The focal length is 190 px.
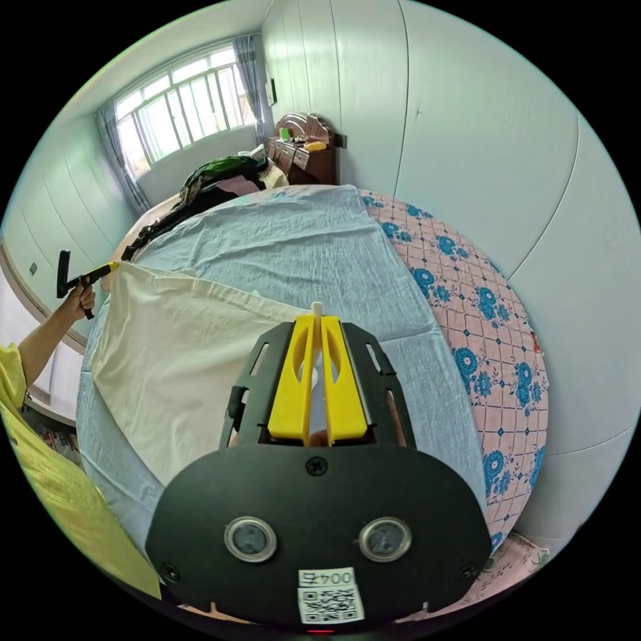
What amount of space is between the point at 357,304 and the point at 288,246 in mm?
248

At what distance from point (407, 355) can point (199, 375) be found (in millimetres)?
379

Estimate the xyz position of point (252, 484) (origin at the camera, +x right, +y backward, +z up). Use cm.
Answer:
(-1.9, -3.9, -4.5)

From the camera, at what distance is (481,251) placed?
1.448 feet

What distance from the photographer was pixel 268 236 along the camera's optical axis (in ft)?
1.615

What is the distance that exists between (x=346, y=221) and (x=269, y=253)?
0.810ft

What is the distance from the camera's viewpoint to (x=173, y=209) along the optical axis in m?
1.274

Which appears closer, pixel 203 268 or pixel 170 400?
pixel 170 400

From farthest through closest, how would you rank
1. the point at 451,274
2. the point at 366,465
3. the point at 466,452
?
the point at 451,274
the point at 466,452
the point at 366,465

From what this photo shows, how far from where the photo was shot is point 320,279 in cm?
39.3

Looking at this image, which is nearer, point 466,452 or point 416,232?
point 466,452

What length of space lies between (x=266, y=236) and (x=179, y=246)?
0.366 m

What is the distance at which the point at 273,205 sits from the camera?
0.571 metres

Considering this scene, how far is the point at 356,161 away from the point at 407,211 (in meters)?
0.614

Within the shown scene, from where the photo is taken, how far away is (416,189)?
57.1 centimetres

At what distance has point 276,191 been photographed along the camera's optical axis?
659 mm

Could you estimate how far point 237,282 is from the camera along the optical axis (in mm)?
410

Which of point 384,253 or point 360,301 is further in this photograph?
point 384,253

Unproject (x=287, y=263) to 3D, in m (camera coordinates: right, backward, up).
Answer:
(-0.076, -0.428, 0.145)

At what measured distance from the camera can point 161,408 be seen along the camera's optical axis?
26.6 centimetres

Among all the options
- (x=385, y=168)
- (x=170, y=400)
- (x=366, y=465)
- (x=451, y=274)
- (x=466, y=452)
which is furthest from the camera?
(x=385, y=168)

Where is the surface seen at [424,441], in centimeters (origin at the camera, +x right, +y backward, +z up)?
(16.2, -22.7, -18.0)

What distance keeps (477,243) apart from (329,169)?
1082 mm
